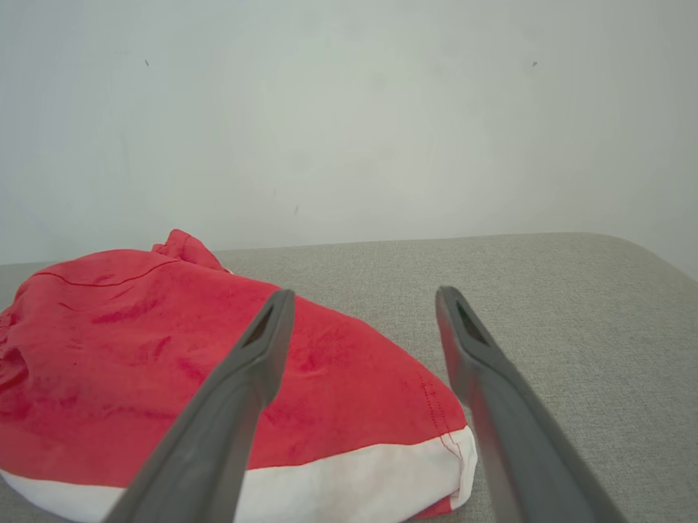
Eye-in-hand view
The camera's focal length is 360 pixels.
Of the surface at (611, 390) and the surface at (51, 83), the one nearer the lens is the surface at (611, 390).
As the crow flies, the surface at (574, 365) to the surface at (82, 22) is 77.8 cm.
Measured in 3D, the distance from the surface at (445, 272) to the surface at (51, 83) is 68.9 cm.
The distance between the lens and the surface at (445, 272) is 36.8 cm.
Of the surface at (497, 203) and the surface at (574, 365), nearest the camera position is the surface at (574, 365).
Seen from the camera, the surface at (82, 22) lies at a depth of 56.7 cm.
